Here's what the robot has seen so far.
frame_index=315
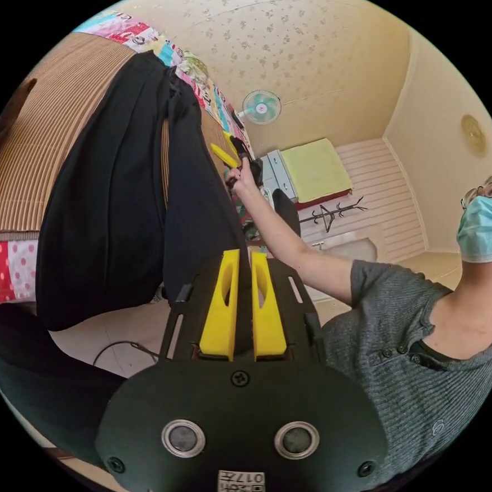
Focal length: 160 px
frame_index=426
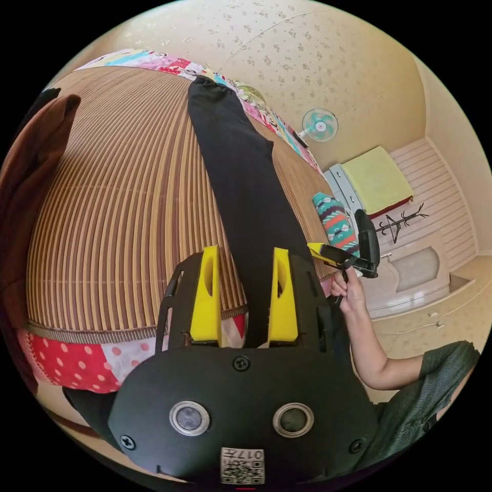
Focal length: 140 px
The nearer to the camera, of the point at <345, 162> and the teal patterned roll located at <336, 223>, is the teal patterned roll located at <336, 223>.
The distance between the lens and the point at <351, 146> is 1.54 metres.
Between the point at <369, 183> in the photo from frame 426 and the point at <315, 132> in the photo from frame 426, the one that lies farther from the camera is the point at <369, 183> in the photo from frame 426.
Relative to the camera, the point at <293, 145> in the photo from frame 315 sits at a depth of 2.30 metres.
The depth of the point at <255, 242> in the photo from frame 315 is 0.91 metres.
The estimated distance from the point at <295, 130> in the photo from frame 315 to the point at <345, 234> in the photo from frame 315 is 1.84 metres.
